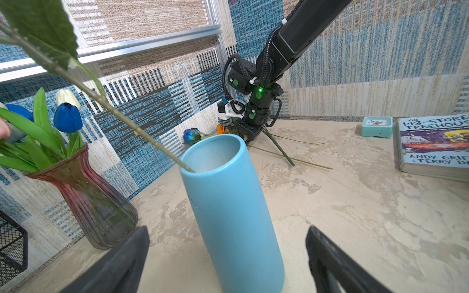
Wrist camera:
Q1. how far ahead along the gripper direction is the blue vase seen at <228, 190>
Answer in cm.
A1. 4.8

